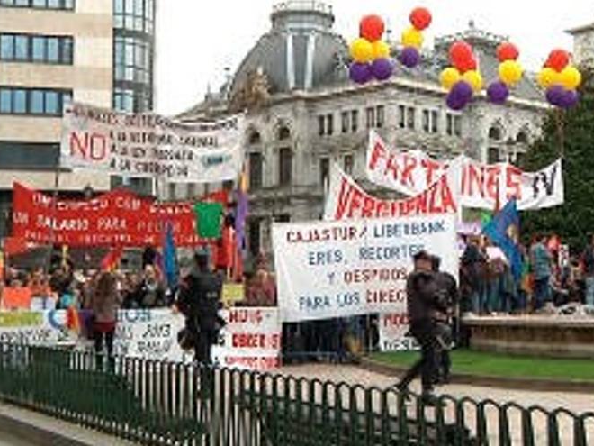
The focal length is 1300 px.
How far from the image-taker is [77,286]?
820 inches

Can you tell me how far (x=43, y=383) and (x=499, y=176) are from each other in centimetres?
1188

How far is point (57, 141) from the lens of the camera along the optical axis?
59.1 metres

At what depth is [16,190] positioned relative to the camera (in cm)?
2024

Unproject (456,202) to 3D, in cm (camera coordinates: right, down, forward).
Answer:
(234, -30, 1896)

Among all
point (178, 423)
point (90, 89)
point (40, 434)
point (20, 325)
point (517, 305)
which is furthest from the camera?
point (90, 89)

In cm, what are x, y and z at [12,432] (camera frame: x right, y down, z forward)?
(-281, 207, 1288)

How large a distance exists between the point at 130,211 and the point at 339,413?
45.8 feet

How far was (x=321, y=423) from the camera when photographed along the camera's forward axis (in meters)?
7.62

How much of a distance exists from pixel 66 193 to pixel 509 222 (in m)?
37.6

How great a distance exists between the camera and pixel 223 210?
21256 millimetres

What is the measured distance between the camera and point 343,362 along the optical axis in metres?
19.7

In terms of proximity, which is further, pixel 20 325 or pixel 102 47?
pixel 102 47

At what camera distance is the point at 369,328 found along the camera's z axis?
20.2 meters

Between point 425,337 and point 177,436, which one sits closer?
point 177,436

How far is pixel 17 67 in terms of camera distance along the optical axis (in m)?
59.5

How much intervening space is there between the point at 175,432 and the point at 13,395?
4657 mm

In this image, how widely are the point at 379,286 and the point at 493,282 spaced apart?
467 centimetres

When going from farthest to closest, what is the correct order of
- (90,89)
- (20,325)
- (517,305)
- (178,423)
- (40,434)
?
(90,89) > (517,305) > (20,325) > (40,434) > (178,423)

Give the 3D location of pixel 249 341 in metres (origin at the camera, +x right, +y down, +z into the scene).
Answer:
(-0.67, 1.69, 18.46)

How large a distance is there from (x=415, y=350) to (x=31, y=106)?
4293 centimetres

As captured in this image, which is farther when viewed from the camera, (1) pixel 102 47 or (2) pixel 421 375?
(1) pixel 102 47

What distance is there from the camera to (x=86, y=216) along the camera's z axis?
2050cm
